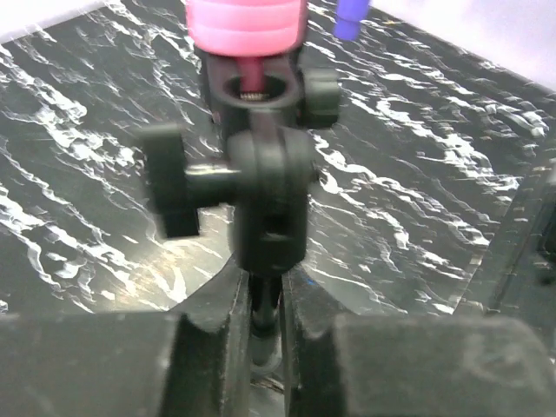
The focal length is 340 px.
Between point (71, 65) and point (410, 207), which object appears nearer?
point (410, 207)

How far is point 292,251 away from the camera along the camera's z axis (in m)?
0.09

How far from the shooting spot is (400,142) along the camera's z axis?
1.534ft

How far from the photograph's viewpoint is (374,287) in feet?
1.14

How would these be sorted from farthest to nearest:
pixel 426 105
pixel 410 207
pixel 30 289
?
pixel 426 105 → pixel 410 207 → pixel 30 289

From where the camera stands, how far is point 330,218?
388 mm

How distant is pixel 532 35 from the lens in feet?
1.85

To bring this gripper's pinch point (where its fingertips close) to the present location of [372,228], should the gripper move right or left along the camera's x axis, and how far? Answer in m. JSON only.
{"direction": "right", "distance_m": 0.116}

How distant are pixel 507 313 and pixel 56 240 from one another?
47.0 centimetres

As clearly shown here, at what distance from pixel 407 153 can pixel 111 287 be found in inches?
15.42

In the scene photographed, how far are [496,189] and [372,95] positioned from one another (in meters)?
0.22

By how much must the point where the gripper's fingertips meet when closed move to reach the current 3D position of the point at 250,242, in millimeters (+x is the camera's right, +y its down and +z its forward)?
(-3, -11, -67)

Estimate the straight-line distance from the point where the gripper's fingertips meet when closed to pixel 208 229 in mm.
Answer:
226

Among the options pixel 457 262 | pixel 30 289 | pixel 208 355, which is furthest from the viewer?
pixel 457 262

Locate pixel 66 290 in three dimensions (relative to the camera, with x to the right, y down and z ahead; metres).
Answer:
(-0.192, 0.074, 0.316)

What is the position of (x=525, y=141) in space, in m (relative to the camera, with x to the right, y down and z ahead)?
(0.374, -0.103, 0.495)

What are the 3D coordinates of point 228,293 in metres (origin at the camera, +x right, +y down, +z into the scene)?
(-0.011, 0.022, 0.090)

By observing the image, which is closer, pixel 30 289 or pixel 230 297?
pixel 230 297

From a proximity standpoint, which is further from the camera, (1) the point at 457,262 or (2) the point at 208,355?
(1) the point at 457,262

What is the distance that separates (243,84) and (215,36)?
0.01m

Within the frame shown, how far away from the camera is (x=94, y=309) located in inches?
12.14

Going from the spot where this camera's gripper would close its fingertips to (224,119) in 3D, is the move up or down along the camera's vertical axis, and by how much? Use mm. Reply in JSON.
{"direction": "up", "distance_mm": 41}

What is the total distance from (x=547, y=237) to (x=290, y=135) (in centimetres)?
45.9

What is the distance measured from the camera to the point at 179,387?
4.0cm

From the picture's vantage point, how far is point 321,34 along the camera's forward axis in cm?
60.1

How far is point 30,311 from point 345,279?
296 millimetres

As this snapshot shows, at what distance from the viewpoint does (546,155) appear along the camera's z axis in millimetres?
484
